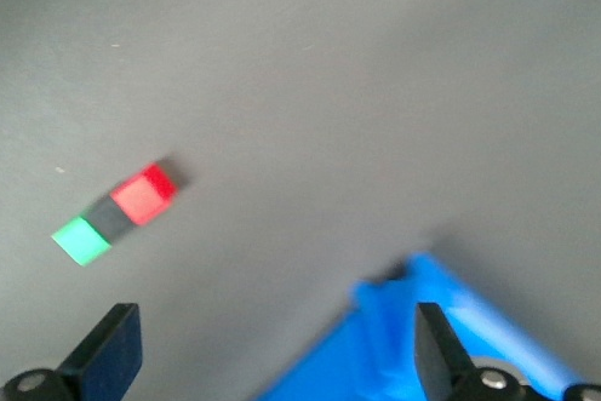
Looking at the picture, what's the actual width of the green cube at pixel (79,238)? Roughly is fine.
About 37 millimetres across.
